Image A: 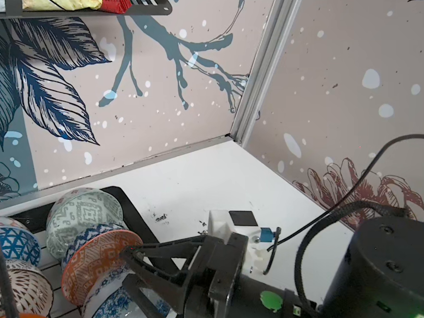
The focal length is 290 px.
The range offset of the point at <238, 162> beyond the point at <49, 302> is 45.3 cm.
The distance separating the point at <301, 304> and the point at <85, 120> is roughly 46.8 cm.
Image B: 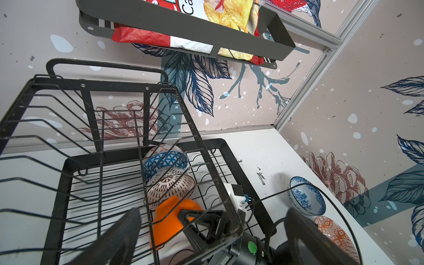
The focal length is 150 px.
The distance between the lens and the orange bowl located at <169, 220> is 26.0 cm.
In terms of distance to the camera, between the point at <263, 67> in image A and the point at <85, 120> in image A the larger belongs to the point at <263, 67> in image A.
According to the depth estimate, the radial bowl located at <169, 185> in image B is 30.6 cm from the camera.
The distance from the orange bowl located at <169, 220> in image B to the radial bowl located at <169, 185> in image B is 6.3 cm.
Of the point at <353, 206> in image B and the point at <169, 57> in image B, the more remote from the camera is the point at <353, 206> in image B.
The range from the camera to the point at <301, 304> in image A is 21.7 cm.
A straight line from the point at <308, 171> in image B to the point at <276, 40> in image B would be 52.2 cm long.
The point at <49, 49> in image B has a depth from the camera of 30.5 cm.
